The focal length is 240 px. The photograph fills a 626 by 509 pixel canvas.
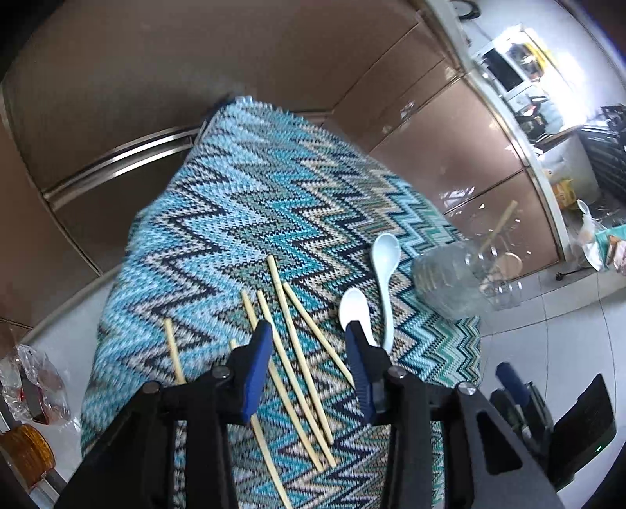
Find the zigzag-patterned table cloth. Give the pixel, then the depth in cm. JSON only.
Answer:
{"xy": [243, 204], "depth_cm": 22.8}

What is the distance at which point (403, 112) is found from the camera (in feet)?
2.48

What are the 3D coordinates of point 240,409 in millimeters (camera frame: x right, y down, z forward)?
(-22, 46, 63)

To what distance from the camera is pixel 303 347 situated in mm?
212

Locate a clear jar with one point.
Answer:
(458,282)

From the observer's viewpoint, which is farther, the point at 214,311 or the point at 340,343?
the point at 340,343

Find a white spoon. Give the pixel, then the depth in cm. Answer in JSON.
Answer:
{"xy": [354, 309], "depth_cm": 23.7}

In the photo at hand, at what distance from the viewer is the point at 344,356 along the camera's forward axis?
230mm

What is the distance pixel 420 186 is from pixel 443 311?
2.797ft

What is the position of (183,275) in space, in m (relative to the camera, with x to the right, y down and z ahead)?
(-0.103, 0.010, 0.177)

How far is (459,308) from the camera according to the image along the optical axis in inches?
12.08

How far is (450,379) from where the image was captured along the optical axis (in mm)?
312

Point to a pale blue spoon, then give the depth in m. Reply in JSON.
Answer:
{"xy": [385, 266], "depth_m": 0.289}

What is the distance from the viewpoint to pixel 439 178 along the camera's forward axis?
907 mm

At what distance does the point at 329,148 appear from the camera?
0.33 m

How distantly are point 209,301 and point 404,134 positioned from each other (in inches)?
42.27

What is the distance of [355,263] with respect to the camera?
0.28 metres

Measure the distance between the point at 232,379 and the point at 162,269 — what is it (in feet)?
0.45

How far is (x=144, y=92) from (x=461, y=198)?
1117 mm

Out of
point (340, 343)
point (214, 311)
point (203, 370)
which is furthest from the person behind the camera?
point (340, 343)

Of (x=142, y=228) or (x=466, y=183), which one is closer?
(x=142, y=228)
